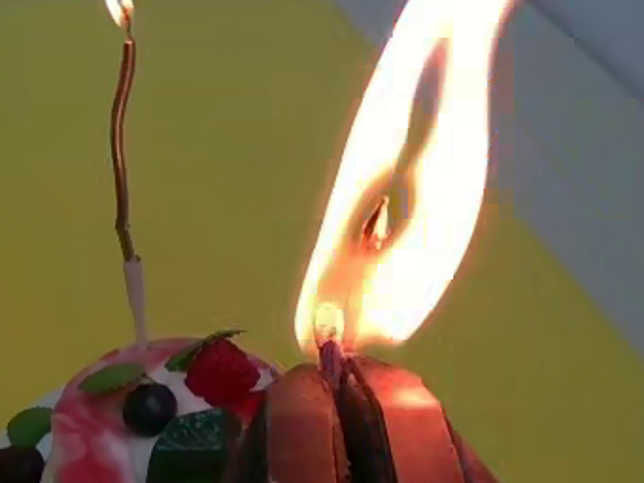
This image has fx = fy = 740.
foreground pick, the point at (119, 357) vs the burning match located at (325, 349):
The burning match located at (325, 349).
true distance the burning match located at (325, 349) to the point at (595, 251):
41.0 cm.
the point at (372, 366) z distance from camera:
8.9 cm.
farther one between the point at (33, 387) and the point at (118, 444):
The point at (33, 387).
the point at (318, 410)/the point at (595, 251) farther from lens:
The point at (595, 251).
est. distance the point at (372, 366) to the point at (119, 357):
13.6 cm.
